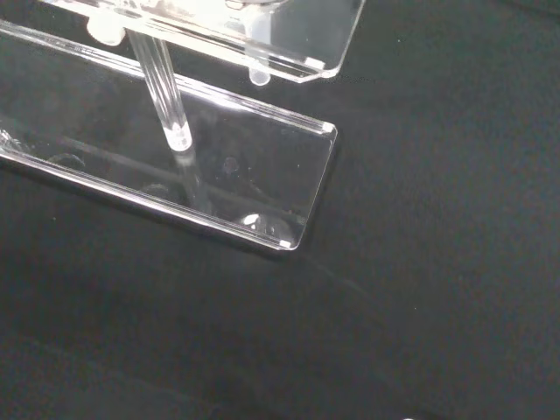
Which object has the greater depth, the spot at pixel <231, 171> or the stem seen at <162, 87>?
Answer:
the spot at pixel <231, 171>
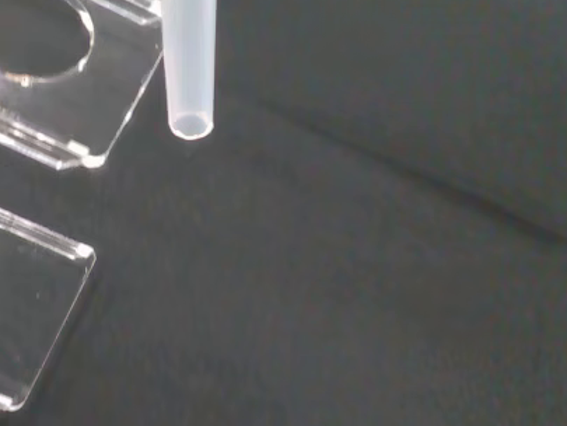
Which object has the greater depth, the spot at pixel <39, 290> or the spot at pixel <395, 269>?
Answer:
the spot at pixel <395, 269>
